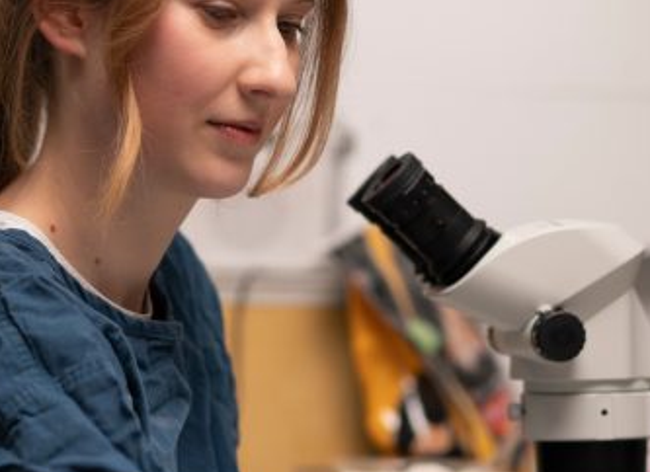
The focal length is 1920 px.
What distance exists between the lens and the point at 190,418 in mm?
1757

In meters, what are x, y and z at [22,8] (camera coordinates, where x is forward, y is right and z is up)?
(1.66, -0.26, 0.19)

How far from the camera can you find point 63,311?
140 cm

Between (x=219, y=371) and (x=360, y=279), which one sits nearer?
(x=219, y=371)

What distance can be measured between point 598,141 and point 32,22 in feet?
5.77

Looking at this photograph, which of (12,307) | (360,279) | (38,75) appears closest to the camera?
(12,307)

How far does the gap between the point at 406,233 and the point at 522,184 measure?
1697mm

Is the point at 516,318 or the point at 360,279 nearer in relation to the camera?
the point at 516,318

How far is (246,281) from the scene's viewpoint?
3185mm

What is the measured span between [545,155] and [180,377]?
5.45 ft

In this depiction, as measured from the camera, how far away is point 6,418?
1.30 metres

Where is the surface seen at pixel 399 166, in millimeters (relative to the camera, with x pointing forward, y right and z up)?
(1545, 60, 56)

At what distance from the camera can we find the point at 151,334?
164cm

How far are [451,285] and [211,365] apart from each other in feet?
1.10

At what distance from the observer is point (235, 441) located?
1822mm

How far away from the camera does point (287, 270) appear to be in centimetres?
320

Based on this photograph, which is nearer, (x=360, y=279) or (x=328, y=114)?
(x=328, y=114)

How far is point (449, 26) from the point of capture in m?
3.26

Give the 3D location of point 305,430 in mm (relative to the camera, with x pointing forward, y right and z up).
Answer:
(3150, -32, -319)

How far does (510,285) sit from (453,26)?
1749mm

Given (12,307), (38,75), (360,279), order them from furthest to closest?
1. (360,279)
2. (38,75)
3. (12,307)

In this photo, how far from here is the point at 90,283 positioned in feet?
5.25

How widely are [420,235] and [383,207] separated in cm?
4
